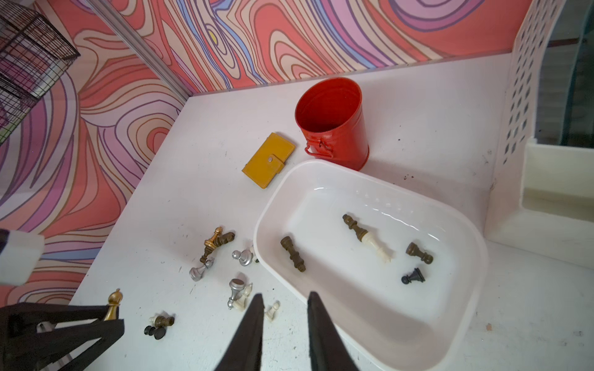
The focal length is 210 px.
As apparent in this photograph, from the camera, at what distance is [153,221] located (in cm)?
53.0

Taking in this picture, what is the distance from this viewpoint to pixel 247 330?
0.234 ft

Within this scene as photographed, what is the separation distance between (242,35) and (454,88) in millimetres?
470

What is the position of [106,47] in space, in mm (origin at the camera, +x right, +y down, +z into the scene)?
(-506, -361, 584)

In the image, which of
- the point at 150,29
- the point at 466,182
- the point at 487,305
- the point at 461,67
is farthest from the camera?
the point at 150,29

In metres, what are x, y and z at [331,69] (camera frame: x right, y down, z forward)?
(0.109, -0.263, 0.506)

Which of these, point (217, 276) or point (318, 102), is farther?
point (217, 276)

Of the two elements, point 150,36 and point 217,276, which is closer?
point 217,276

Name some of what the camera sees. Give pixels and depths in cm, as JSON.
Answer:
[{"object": "storage box", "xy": [353, 189], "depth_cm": 31.6}]

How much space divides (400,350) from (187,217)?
0.449 m

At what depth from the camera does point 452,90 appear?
349 millimetres

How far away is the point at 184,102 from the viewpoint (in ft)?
2.561

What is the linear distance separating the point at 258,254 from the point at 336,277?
11.6 cm

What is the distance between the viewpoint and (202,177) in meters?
0.526

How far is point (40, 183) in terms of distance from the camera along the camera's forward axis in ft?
1.667

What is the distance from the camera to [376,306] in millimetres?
263

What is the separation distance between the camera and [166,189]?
56.7 centimetres

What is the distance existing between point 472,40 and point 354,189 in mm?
332
